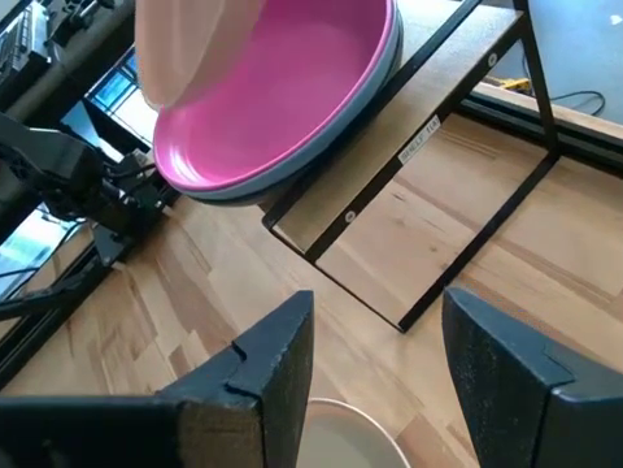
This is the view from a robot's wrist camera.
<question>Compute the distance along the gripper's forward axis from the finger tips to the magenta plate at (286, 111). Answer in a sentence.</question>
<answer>Depth-wise, along the approach, the magenta plate at (286, 111) lies in front of the fingers by 21.0 cm.</answer>
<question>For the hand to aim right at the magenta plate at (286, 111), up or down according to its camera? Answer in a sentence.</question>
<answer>Seen from the hand camera, aiming at the magenta plate at (286, 111) calls for a shift up.</answer>
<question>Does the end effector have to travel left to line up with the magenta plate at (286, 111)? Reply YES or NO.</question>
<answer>YES.</answer>
